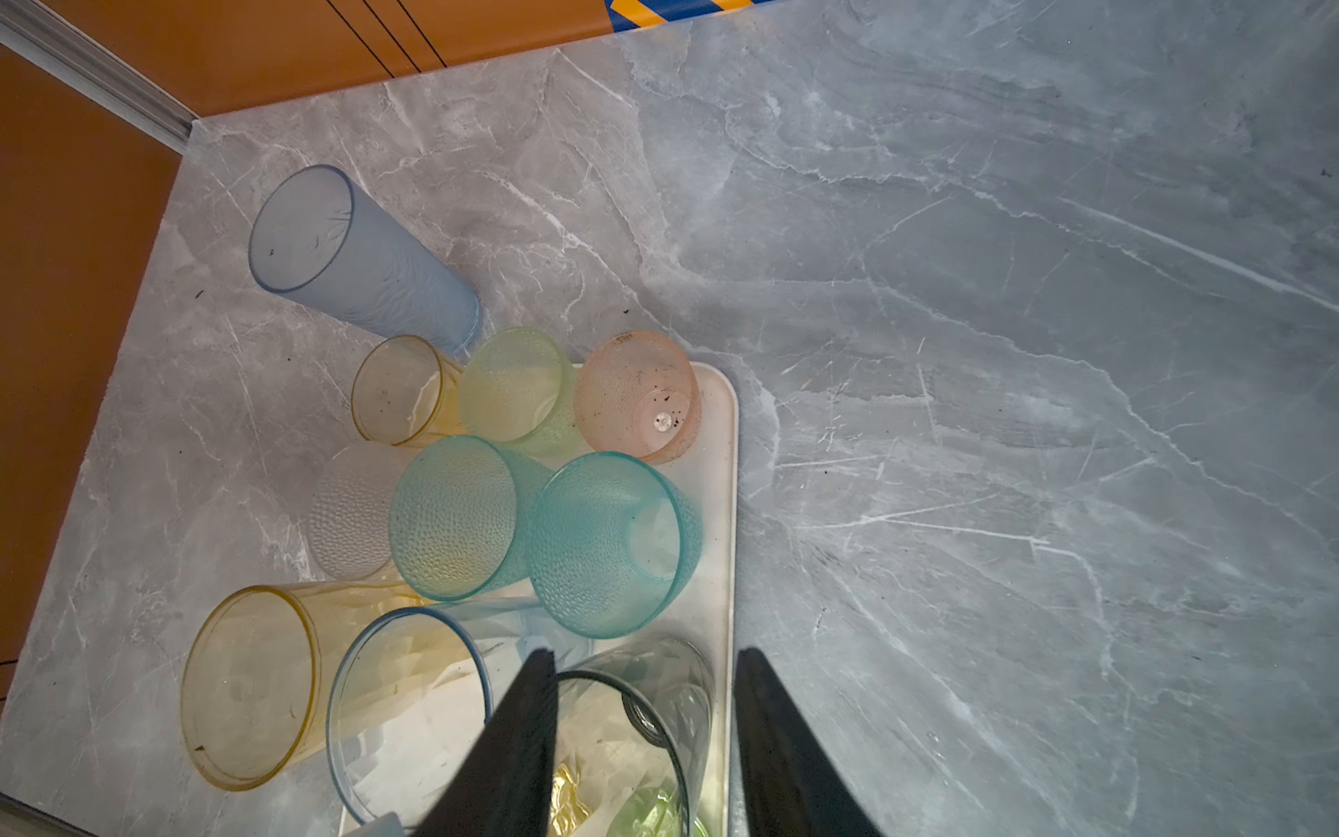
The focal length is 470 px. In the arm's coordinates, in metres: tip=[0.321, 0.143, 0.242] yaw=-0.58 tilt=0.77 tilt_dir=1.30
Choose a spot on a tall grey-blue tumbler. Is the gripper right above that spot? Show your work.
Tall grey-blue tumbler: pixel (363, 260)
Spot straight below the gripper: (747, 580)
Error right in the picture ≈ -0.213 m
Error up in the picture ≈ 0.182 m
Picture right, in the arm's axes = (cos(yaw), sin(yaw)) = (cos(-0.58), sin(-0.58)) = (0.836, -0.548)
Picture up, in the arm's axes = (-sin(yaw), cos(yaw)) = (0.548, 0.836)
Move = error right × picture right + error up × picture up = -0.213 × (0.836, -0.548) + 0.182 × (0.548, 0.836) = (-0.078, 0.269) m
Target = tip + move = (0.321, 0.143) + (-0.078, 0.269) = (0.243, 0.412) m
Length of the move = √((-0.078)² + 0.269²) = 0.280 m
Lined up (within 0.02 m)? 0.280 ≥ 0.02, so no
